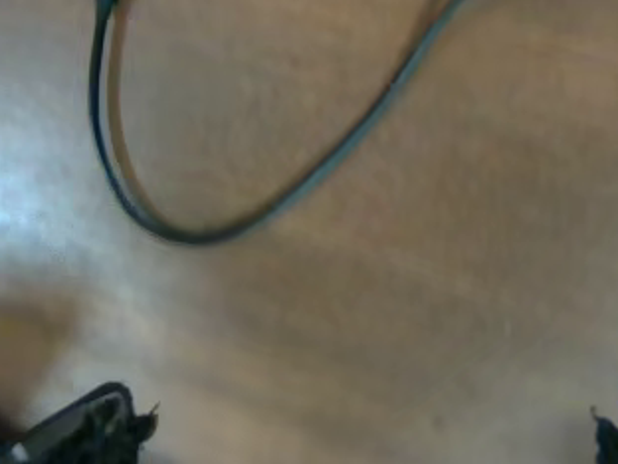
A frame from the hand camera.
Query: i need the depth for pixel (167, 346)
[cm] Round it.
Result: 32 centimeters
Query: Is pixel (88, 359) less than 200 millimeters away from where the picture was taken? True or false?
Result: false
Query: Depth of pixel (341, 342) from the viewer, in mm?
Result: 292 millimeters
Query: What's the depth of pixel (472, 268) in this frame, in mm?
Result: 268 millimeters
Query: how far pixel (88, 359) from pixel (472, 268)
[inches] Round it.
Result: 8 inches
